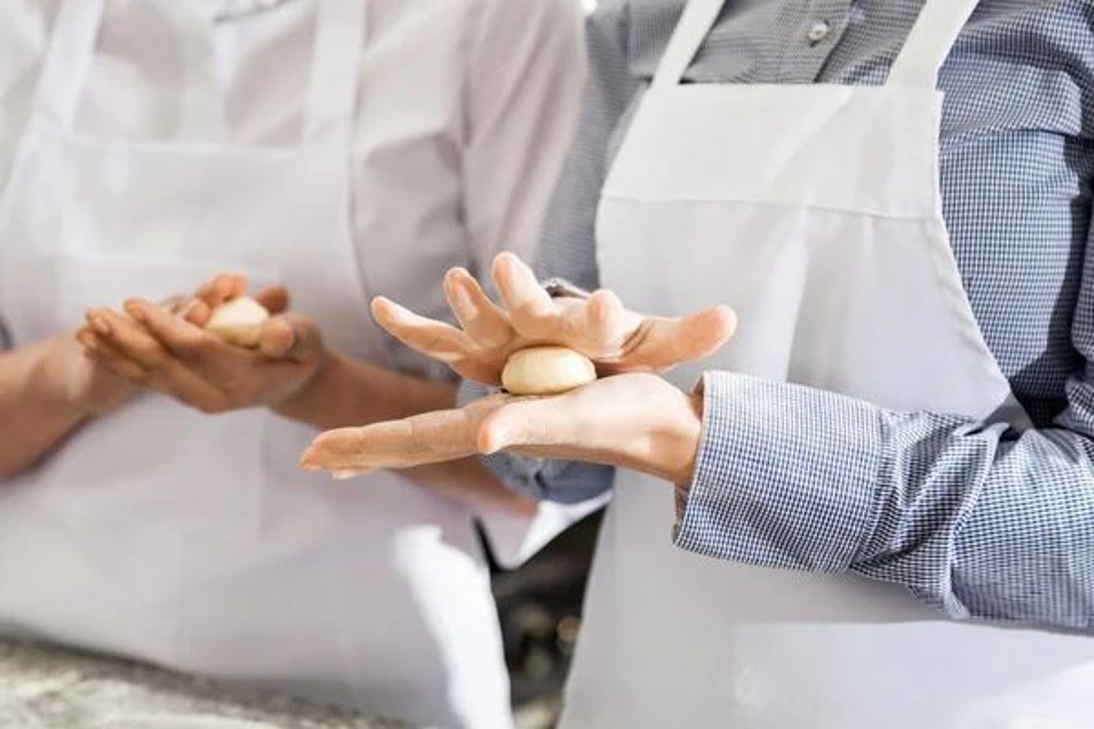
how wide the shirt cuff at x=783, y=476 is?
8.4 cm.
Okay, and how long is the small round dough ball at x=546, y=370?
4.0 cm.
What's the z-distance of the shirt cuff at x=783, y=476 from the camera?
78.9 cm.
